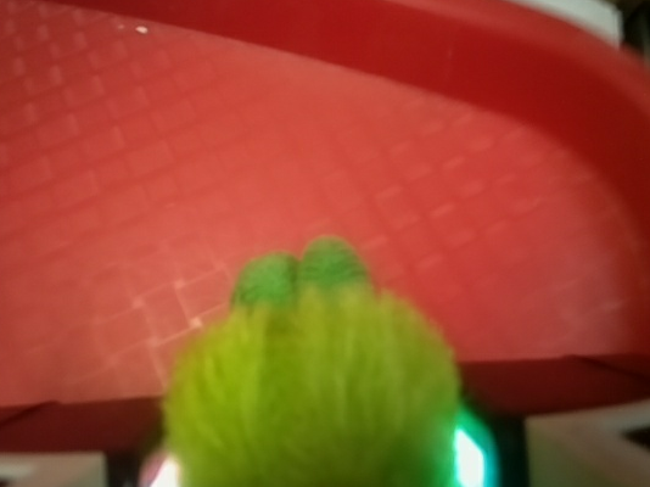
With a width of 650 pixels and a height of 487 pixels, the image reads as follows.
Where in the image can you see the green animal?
(315, 407)

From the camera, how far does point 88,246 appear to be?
8.5 cm

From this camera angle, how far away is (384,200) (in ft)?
0.302

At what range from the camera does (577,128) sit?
94 mm

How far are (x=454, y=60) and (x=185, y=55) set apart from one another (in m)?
0.066

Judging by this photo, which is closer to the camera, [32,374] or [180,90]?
[32,374]

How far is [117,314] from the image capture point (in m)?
0.080

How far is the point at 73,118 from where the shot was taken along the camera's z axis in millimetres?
95

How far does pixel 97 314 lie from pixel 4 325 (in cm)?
2.1

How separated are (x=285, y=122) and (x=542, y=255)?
6.7 cm

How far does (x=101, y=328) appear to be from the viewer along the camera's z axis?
79 millimetres

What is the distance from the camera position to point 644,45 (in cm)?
11.8

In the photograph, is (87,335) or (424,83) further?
(424,83)

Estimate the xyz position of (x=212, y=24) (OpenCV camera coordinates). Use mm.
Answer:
(-28, -56, 101)

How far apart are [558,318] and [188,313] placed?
79mm

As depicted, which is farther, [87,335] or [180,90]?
[180,90]

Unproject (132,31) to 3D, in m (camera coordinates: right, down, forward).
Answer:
(-0.051, -0.057, 0.104)

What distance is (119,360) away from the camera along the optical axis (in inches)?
3.04
